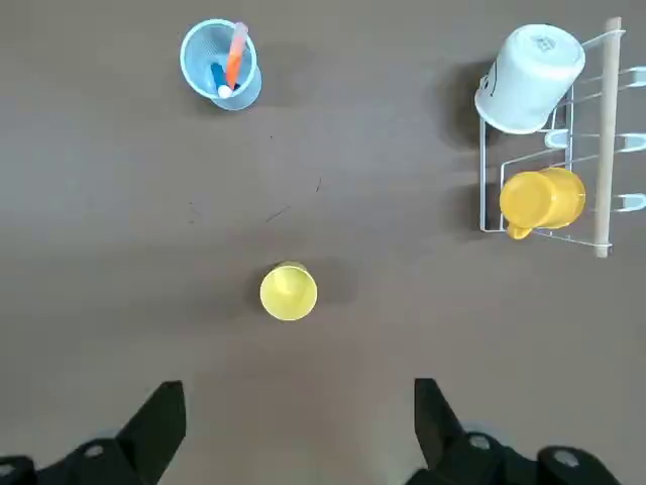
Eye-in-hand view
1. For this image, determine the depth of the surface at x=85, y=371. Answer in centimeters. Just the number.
62.6
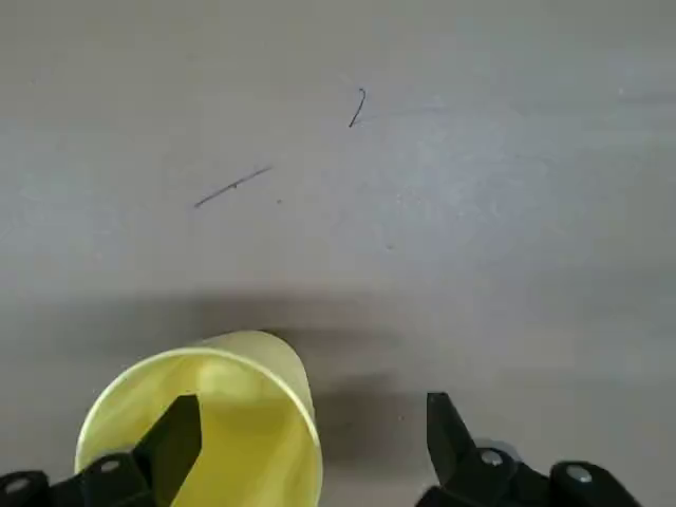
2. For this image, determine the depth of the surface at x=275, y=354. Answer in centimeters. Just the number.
16.5
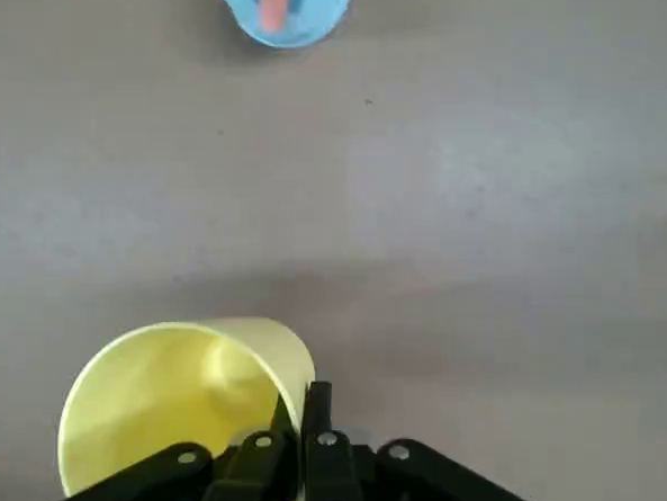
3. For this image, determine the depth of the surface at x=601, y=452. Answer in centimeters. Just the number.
28.2
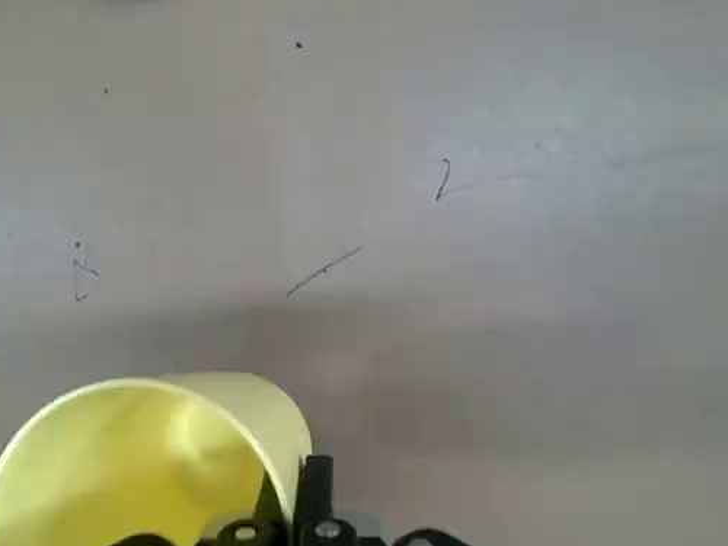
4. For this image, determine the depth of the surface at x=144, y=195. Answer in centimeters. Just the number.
28.7
